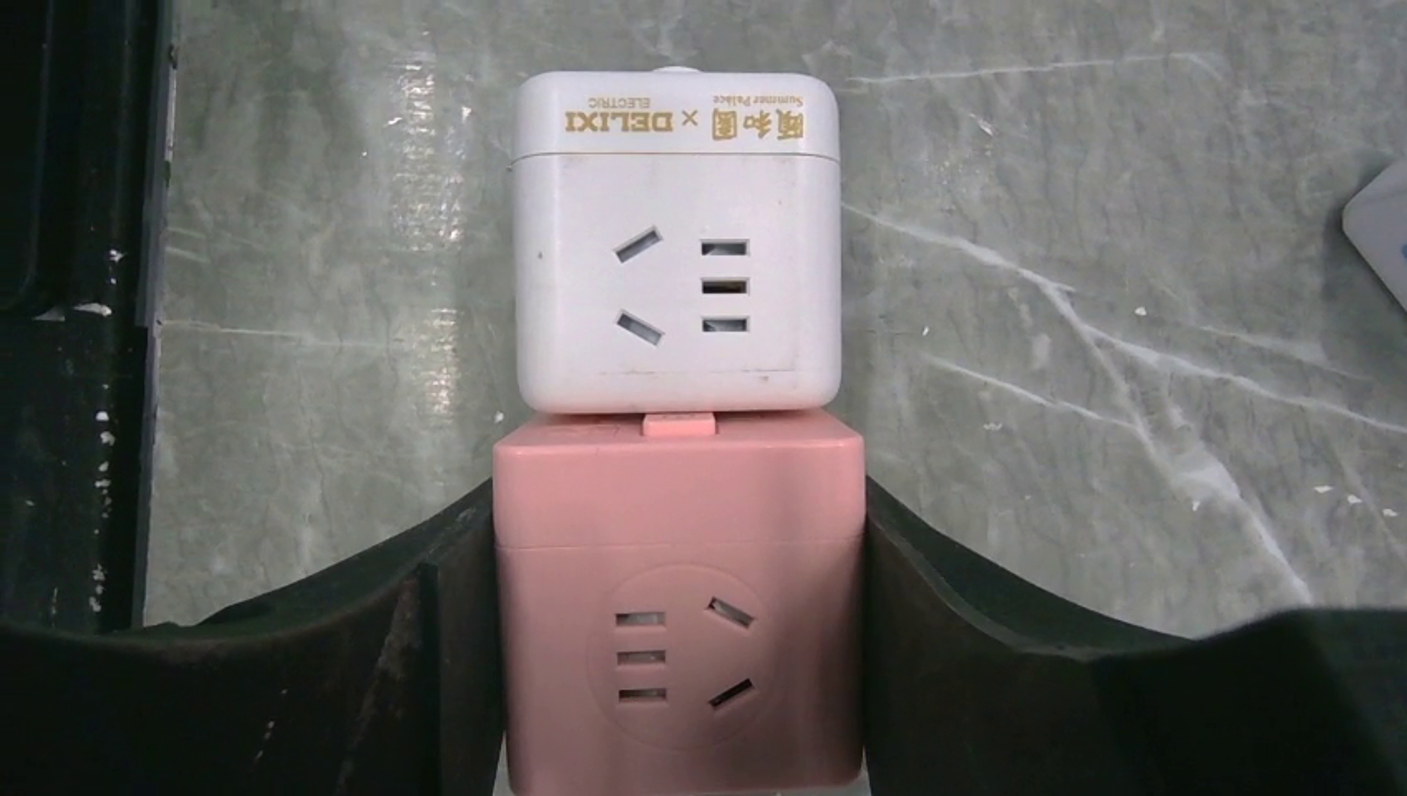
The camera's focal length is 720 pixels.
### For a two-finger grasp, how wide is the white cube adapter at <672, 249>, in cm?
approximately 5.5 cm

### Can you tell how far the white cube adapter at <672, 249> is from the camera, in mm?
approximately 119 mm

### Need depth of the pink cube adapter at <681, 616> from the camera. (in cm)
approximately 11.0 cm

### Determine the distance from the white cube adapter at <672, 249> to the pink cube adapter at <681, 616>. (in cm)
approximately 5.9 cm

